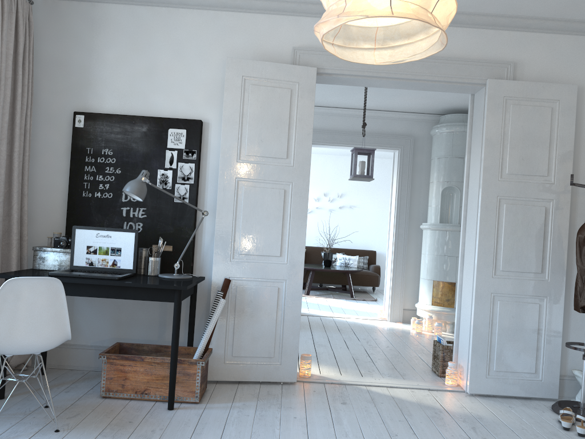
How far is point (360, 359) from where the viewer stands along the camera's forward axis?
462cm

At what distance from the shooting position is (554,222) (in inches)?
147

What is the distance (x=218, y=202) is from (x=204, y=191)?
237 millimetres

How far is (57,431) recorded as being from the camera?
105 inches

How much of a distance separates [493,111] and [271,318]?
7.33ft

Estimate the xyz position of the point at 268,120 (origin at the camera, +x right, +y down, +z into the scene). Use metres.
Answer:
(-0.17, -0.79, 3.69)

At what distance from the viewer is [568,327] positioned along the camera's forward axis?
383cm

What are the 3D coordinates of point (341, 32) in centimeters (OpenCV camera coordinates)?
(13, -52, 134)

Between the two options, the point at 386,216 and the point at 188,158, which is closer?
the point at 188,158

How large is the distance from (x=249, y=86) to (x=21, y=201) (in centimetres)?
184

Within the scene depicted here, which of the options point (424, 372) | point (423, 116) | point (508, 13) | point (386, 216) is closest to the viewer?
point (508, 13)

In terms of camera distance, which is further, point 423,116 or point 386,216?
point 386,216

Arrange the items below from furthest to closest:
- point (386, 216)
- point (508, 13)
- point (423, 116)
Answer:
point (386, 216), point (423, 116), point (508, 13)

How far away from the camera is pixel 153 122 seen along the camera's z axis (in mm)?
3753

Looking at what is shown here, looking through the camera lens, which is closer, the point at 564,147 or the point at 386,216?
the point at 564,147

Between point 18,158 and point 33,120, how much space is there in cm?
44

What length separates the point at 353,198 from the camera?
10.8 metres

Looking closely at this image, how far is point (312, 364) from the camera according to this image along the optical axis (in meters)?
4.33

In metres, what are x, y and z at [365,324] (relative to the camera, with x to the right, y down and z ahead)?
(0.94, 1.22, 6.48)

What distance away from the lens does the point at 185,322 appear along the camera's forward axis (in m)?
3.80

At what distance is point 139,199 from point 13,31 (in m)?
1.43

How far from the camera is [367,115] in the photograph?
22.3ft

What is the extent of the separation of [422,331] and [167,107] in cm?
414
